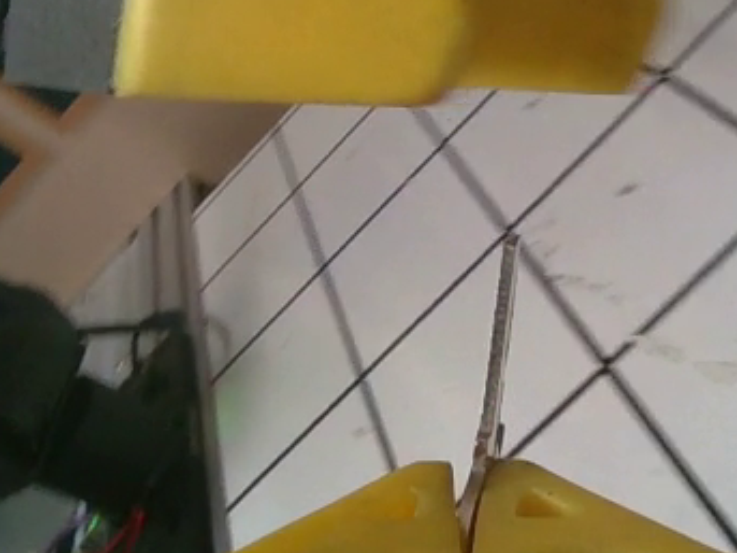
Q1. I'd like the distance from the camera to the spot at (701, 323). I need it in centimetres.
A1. Measured from the camera, the spot at (701, 323) is 28.7cm away.

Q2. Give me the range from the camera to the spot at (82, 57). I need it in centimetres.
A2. The estimated depth of the spot at (82, 57) from the camera is 10.3cm.

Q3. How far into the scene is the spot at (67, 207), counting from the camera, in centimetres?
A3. Along the camera's viewing axis, the spot at (67, 207) is 74.8cm out.

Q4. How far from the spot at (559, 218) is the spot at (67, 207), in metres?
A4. Measured in 3D, the distance from the spot at (67, 207) to the spot at (559, 218) is 0.511m.

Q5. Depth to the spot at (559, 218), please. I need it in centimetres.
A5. The spot at (559, 218) has a depth from the camera of 36.9cm.

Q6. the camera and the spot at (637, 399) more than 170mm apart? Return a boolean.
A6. true

